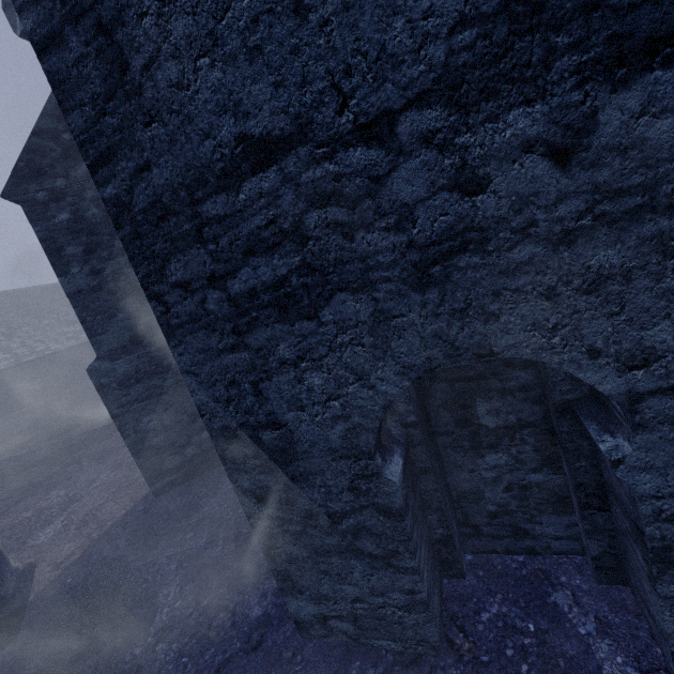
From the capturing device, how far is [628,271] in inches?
52.3

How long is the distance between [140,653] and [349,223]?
3.95 meters

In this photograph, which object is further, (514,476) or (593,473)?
(514,476)

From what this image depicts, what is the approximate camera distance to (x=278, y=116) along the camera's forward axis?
1.53 m

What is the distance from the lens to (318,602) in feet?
8.08

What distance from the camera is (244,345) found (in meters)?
1.97

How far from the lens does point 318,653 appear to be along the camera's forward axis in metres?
2.51

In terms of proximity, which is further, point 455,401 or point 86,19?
point 455,401

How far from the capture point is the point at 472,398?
2450 mm

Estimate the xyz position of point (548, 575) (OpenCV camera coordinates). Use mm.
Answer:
(1541, 1734, 2517)

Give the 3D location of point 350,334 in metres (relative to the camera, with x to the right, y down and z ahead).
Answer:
(0.07, -0.01, 1.75)

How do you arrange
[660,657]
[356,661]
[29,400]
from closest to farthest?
[660,657], [356,661], [29,400]

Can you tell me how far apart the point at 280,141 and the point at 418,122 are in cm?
62

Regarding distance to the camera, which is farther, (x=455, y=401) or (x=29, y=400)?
(x=29, y=400)

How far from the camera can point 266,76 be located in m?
1.50

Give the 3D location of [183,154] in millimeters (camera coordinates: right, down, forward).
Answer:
(-779, -926, 1726)

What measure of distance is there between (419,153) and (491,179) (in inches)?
12.1

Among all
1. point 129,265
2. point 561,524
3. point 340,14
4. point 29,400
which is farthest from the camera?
point 29,400

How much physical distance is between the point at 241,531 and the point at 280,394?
2.95m

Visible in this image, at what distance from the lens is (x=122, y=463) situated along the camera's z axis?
289 inches

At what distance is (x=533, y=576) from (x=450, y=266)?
2496 millimetres

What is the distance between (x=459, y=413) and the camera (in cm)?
251

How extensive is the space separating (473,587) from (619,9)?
3314mm
